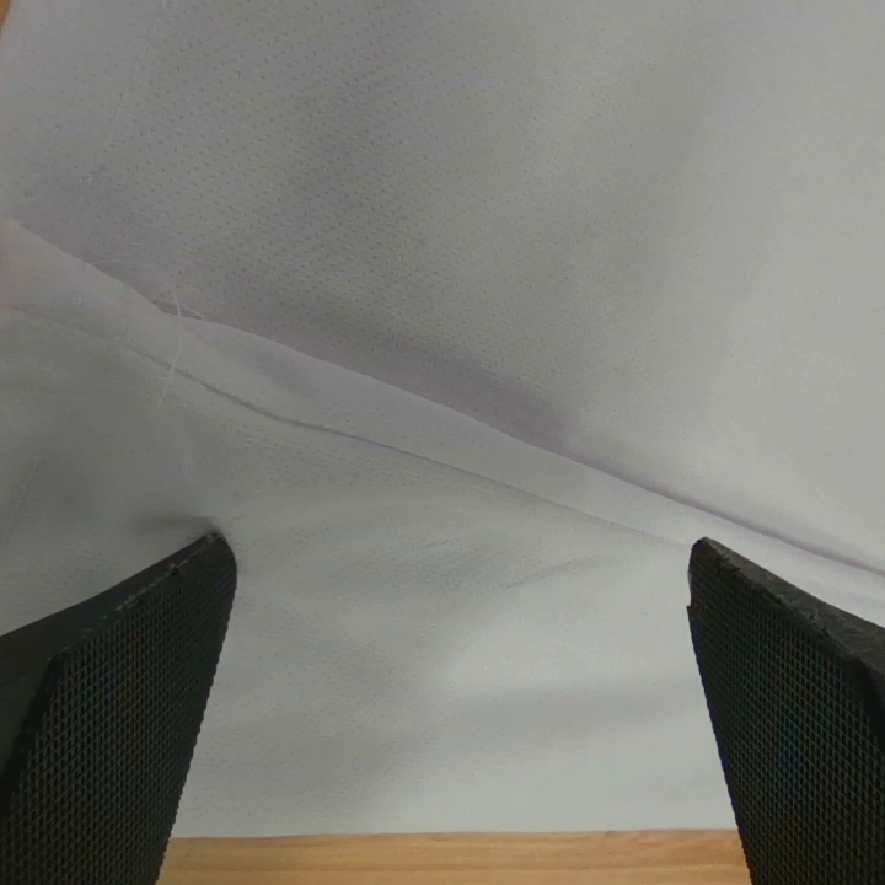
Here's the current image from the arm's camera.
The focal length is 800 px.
In this image, the white cloth at (752,274) sits on the gripper's right.
